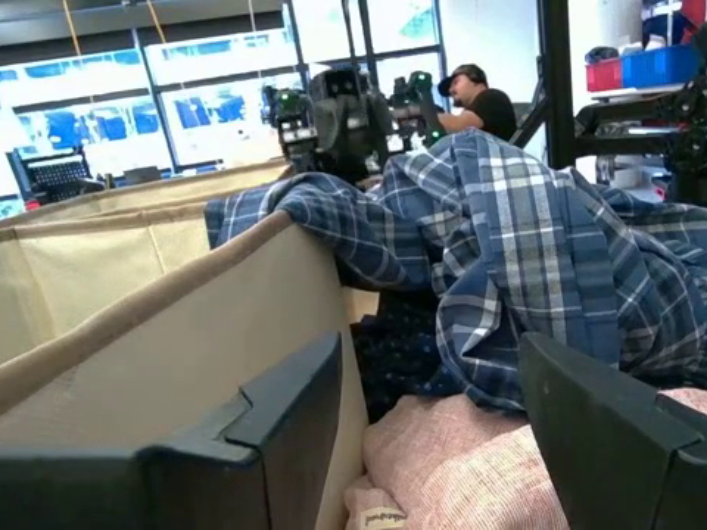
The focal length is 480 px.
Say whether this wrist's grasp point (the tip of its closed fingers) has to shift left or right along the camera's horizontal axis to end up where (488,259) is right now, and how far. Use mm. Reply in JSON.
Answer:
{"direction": "right", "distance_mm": 62}

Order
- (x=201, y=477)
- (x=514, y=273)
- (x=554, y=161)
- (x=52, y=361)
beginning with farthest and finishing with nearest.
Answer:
(x=554, y=161)
(x=514, y=273)
(x=52, y=361)
(x=201, y=477)

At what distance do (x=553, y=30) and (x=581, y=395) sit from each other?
0.729 metres

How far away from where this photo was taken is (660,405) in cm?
6.7

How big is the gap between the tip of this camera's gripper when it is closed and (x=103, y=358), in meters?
0.094

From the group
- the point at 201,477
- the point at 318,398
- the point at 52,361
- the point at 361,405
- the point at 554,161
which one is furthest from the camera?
the point at 554,161

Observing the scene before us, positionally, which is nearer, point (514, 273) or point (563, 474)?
point (563, 474)

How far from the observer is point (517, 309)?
0.271m

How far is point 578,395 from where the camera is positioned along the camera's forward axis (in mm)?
76

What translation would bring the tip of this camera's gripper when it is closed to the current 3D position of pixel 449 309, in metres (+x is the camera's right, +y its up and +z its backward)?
(0.040, -0.007, -0.177)

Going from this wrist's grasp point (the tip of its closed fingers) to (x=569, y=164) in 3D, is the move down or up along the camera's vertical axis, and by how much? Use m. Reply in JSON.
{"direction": "up", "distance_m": 0.178}

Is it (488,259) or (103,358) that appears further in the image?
(488,259)

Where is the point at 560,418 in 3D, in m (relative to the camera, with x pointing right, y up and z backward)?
(0.037, -0.028, -0.083)

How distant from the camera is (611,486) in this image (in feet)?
0.220

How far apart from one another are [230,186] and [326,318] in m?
0.195

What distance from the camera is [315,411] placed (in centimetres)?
8.1

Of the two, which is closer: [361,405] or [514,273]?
[514,273]

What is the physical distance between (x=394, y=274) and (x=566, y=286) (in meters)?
0.106

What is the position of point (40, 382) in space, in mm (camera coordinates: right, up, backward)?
(-77, -29, -122)

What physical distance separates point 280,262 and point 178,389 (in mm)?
88

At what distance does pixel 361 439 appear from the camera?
1.092ft

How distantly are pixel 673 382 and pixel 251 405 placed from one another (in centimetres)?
32.8

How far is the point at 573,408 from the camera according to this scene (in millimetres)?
78

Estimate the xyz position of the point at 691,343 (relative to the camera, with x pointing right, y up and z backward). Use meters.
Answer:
(0.213, -0.050, -0.283)

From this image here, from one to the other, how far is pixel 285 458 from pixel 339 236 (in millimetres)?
224

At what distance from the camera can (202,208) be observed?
0.353m

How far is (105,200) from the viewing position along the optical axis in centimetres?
42.7
